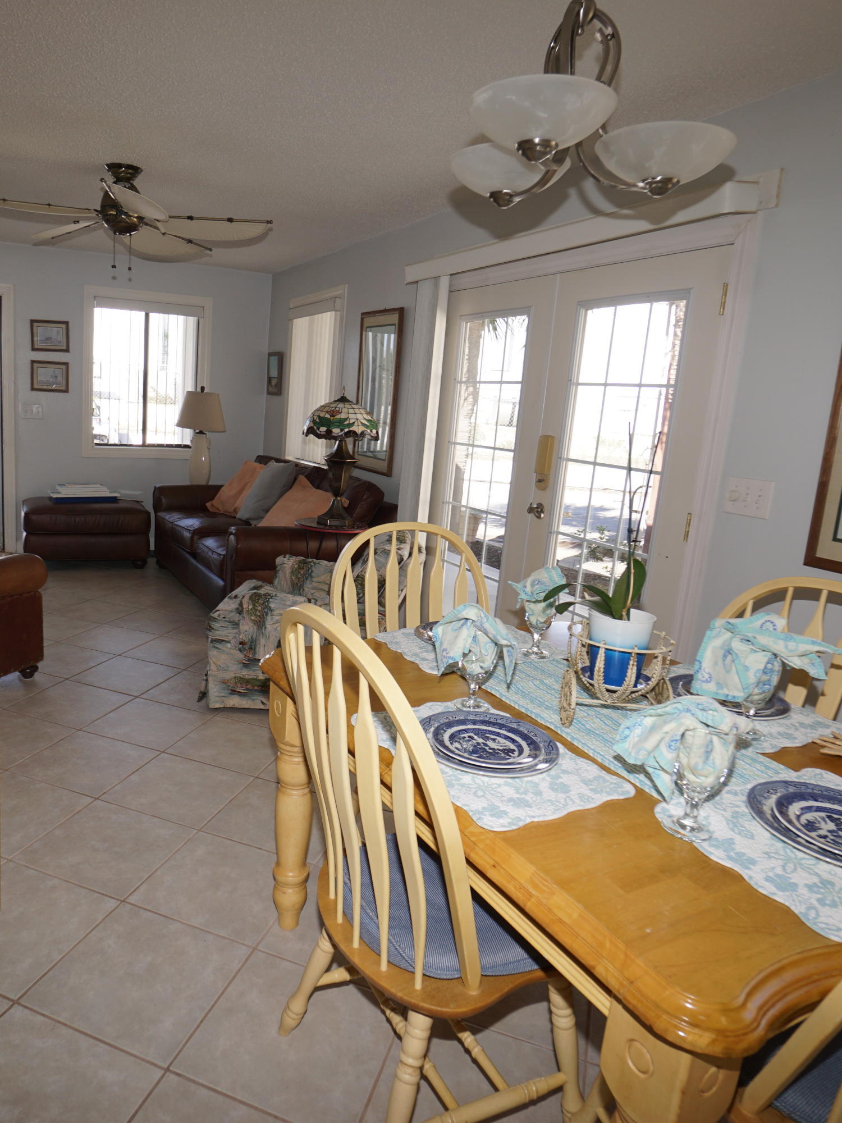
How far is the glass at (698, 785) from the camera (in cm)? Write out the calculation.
Edges: (713, 728), (681, 836)
Real size ~ 17.9 cm
Size in pixels = sqrt((713 - 681)**2 + (836 - 728)**2) = 113 px
Focal length ~ 700 px
Distance from the camera = focal length * real size / size in pixels = 700 * 17.9 / 113 = 110.9 cm
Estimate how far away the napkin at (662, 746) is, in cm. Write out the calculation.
Edges: (613, 747), (752, 724)
Real size ~ 21.2 cm
Size in pixels = sqrt((752 - 613)**2 + (747 - 724)**2) = 141 px
Distance from the camera = focal length * real size / size in pixels = 700 * 21.2 / 141 = 105.2 cm
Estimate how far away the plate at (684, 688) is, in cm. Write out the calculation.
Edges: (668, 681), (789, 712)
Real size ~ 29.9 cm
Size in pixels = sqrt((789 - 668)**2 + (712 - 681)**2) = 125 px
Distance from the camera = focal length * real size / size in pixels = 700 * 29.9 / 125 = 167.4 cm
